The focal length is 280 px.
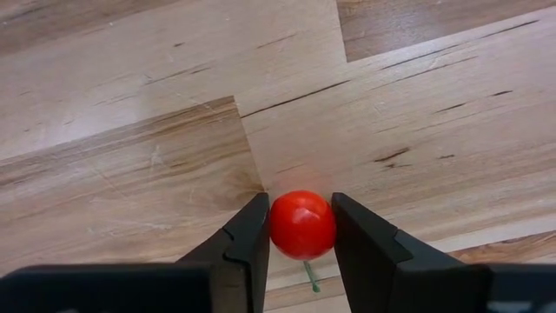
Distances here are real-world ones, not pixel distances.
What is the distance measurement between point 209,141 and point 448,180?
0.095m

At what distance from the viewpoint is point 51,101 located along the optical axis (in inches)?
3.94

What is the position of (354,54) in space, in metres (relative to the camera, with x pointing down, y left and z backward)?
(-0.036, -0.025, -0.095)

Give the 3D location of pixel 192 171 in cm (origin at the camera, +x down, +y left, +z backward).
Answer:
(0.5, 3.4, -10.8)

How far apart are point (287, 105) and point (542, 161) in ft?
0.338

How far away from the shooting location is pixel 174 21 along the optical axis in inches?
3.62

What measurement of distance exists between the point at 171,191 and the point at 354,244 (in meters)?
0.073

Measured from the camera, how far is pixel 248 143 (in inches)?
4.07

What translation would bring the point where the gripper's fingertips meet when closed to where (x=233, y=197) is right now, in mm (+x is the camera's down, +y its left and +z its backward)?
(-4, 29, -2)

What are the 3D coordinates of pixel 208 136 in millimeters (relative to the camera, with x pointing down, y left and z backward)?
(-8, 26, -102)

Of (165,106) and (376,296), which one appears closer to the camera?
(376,296)

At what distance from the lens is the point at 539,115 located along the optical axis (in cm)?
10.3

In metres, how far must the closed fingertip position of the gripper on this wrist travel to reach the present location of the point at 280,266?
0.034

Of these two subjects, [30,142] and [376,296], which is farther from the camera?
[30,142]

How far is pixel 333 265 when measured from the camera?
12.5 centimetres

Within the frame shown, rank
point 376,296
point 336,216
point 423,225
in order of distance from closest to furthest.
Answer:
1. point 376,296
2. point 336,216
3. point 423,225

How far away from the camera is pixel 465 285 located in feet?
0.133

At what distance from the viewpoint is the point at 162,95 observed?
0.325 feet

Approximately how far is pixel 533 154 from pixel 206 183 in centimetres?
12.8

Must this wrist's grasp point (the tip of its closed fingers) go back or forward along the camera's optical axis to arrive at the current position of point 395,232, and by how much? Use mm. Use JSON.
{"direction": "back", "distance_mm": 37}

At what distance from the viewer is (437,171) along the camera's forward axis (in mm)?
111

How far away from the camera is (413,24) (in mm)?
92

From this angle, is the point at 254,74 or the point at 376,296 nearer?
the point at 376,296

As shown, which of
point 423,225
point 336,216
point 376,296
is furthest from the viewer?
point 423,225

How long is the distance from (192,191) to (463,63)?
0.359 feet

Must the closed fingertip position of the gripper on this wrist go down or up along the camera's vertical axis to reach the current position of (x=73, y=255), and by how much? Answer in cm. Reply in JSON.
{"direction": "down", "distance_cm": 2.3}
